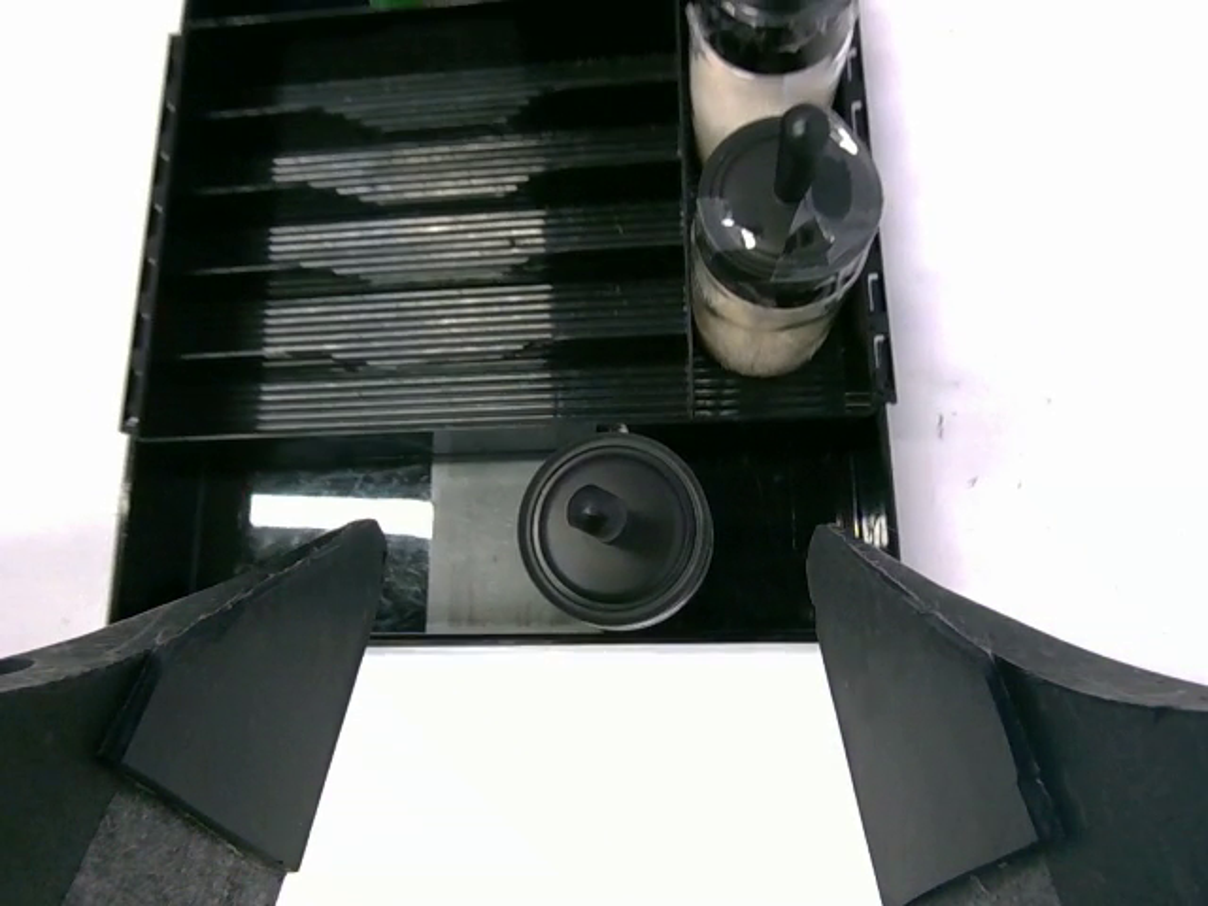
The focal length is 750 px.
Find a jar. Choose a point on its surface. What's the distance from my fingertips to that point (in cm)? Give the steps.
Where the fingertips would meet: at (592, 541), depth ≈ 14.9 cm
Jar: at (789, 199), depth ≈ 23.7 cm
Forward = object depth - fingertip depth = 23.7 - 14.9 = 8.8 cm
Right of the fingertips ≈ 6.0 cm
Down from the fingertips ≈ -9.8 cm
Distance = √(forward² + right² + down²) = √(8.8² + 6.0² + (-9.8)²) = 14.5 cm
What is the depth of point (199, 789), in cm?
8.7
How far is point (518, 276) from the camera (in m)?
0.36
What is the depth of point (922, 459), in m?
0.34
